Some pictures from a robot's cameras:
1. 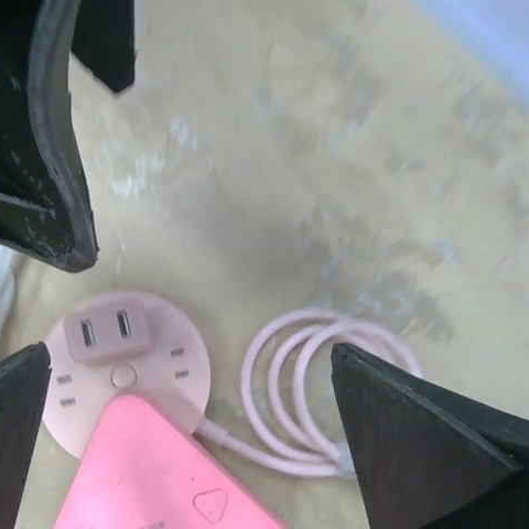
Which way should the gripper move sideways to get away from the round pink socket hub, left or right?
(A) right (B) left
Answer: (A)
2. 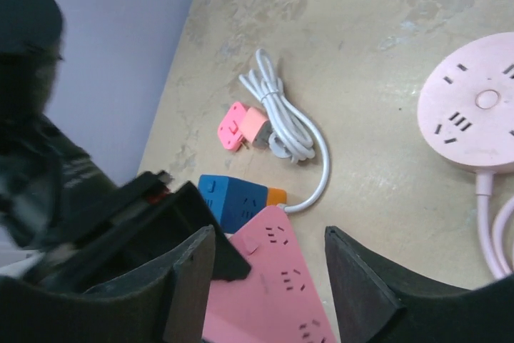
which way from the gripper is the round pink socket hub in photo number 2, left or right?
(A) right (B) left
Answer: (A)
